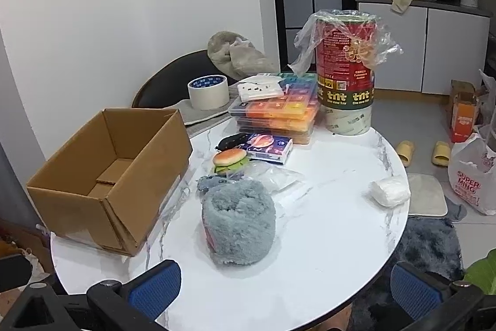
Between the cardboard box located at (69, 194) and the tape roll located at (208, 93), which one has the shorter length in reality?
the tape roll

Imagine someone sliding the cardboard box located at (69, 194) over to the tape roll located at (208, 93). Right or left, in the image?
right

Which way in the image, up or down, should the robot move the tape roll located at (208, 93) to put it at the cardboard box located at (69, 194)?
down

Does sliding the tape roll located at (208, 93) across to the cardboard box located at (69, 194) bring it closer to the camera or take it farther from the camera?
closer

